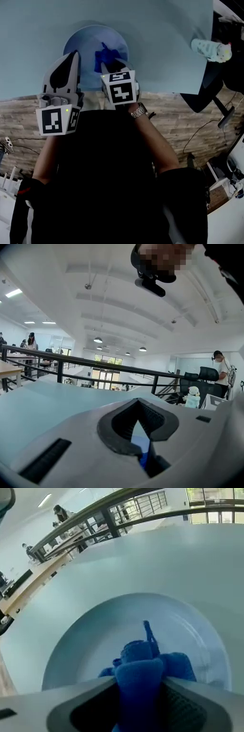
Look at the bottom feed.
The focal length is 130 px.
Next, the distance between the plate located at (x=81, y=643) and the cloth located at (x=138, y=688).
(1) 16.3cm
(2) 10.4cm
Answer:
(1)
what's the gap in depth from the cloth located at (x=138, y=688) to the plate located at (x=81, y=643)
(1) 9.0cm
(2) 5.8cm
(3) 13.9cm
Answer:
(3)
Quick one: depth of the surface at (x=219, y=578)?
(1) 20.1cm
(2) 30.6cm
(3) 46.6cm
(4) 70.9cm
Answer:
(1)
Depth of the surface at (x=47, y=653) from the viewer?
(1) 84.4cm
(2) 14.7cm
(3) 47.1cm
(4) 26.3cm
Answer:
(4)
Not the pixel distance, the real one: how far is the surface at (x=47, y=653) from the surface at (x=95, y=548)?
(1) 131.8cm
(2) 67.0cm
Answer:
(2)
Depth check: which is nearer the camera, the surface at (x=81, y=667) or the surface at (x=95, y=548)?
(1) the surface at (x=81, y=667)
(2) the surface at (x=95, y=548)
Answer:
(1)
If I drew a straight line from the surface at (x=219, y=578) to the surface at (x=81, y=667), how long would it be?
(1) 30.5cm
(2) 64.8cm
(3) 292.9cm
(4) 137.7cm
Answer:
(1)
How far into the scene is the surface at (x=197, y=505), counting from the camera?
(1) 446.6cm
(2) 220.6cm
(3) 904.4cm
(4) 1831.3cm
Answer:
(1)
